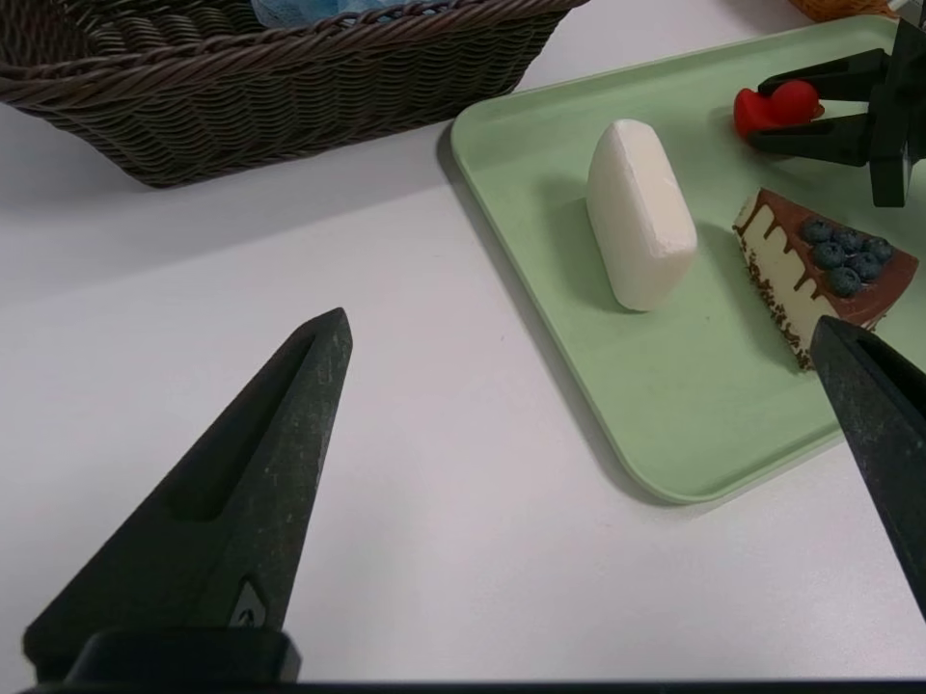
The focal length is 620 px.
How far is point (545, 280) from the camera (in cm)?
33.8
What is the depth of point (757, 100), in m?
0.390
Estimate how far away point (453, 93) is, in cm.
36.2
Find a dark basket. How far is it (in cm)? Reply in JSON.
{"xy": [204, 94], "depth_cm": 27.4}
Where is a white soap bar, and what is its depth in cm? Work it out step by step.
Location: (636, 203)
Edge pixels: (611, 126), (666, 296)
Size in the image = sqrt((666 - 611)**2 + (296 - 126)**2) = 179 px
Actual size ~ 9.1 cm
Depth = focal length * actual size / size in the image = 620 * 9.1 / 179 = 31.5 cm
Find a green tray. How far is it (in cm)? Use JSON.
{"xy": [713, 413], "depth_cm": 31.3}
